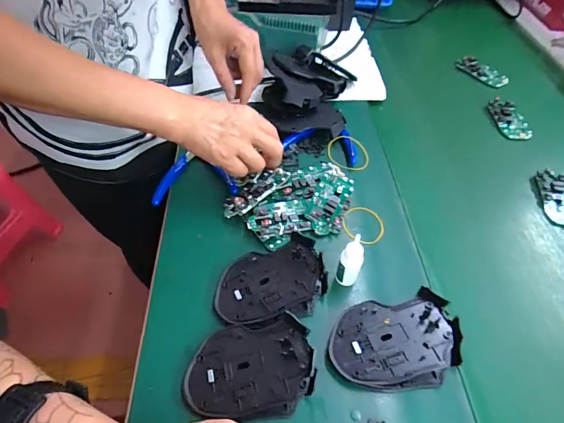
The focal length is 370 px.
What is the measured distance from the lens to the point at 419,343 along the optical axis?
335 millimetres

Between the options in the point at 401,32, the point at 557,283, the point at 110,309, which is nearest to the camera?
the point at 557,283

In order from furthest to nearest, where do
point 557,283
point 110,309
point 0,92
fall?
1. point 110,309
2. point 557,283
3. point 0,92

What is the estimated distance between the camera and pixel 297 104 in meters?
0.53

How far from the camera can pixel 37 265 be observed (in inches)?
48.87

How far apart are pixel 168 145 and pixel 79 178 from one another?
15.6 centimetres

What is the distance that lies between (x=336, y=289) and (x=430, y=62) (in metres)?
0.64

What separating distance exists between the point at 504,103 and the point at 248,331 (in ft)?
1.86

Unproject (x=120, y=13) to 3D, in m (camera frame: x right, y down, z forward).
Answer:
(-0.163, -0.200, 0.366)

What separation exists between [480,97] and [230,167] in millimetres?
478

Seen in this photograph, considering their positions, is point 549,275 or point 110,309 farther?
point 110,309

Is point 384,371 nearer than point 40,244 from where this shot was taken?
Yes

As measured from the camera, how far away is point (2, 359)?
0.30 meters

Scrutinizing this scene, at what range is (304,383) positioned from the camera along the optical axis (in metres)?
0.32

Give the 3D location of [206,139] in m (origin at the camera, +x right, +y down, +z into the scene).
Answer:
(-0.083, -0.079, 0.400)

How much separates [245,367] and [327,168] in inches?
10.90

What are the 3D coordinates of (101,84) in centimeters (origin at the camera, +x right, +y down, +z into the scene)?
(-17.0, -11.9, 34.1)

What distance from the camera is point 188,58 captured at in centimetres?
54.8

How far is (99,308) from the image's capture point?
1.17 meters

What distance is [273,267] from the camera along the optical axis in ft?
1.25

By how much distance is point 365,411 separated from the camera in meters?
0.32

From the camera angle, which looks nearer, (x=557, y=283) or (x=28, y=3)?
(x=28, y=3)

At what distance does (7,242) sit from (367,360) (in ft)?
4.31
